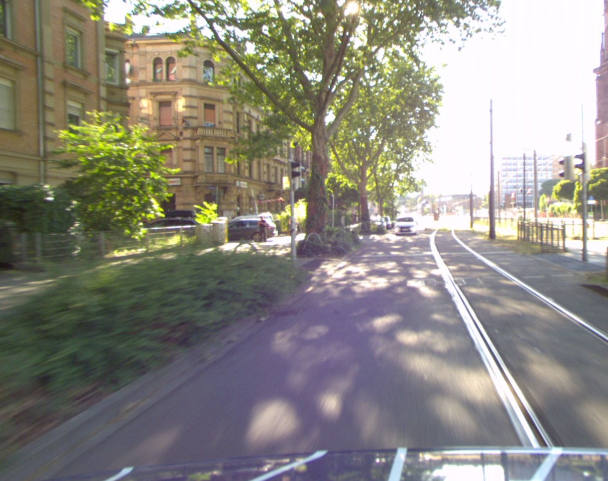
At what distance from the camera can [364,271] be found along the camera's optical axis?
44.5 feet

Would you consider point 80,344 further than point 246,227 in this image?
No

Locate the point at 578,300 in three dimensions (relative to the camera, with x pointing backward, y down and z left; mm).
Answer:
(-8982, 1332, -6019)

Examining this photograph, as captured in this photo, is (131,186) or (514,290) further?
(131,186)

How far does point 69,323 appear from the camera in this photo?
4998 mm

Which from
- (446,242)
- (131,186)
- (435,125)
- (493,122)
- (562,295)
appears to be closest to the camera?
(562,295)

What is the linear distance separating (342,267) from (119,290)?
9.68 m

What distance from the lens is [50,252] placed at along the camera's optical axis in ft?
49.1

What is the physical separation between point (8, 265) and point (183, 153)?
27.0m

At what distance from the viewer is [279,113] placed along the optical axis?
1998 centimetres

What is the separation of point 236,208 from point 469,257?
2735 cm

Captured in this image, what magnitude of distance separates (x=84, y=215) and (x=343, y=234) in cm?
973

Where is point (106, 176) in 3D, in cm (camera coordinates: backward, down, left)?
(-1863, -238, 684)

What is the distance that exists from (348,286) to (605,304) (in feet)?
18.4

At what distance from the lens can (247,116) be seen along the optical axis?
45534mm

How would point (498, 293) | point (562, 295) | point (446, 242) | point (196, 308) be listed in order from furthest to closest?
1. point (446, 242)
2. point (498, 293)
3. point (562, 295)
4. point (196, 308)

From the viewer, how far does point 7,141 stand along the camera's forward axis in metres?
20.9

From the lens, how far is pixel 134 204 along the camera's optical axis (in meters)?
19.5

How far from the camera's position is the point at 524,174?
20527 mm

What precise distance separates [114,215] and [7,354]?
1418 centimetres

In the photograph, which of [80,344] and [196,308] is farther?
[196,308]

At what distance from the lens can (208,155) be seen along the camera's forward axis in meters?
41.2

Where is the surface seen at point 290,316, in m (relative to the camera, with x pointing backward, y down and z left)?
(-8.20, 1.31, 0.11)
